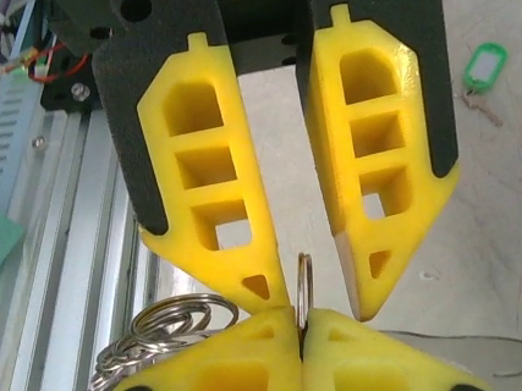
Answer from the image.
Does the tiny mint-green-headed key lie left or right of the jaws?
Answer:
right
Depth estimate for the tiny mint-green-headed key, please. (in centimeters) Round it. Say it as you would aloud.
Answer:
thirty-four centimetres
